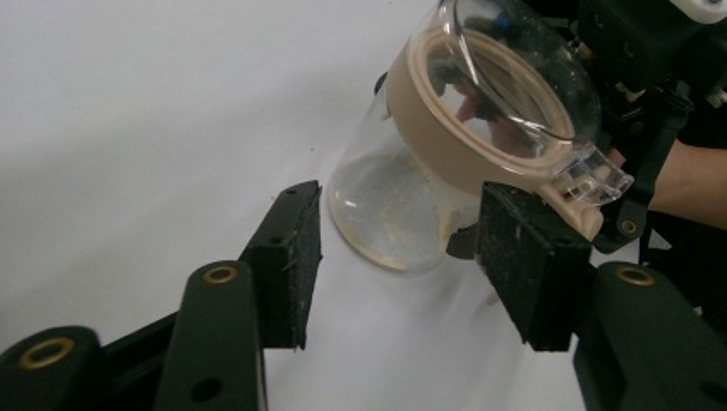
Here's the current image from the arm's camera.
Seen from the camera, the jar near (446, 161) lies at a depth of 6 inches.
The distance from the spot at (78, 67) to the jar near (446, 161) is 7 inches.
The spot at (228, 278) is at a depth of 3 inches.
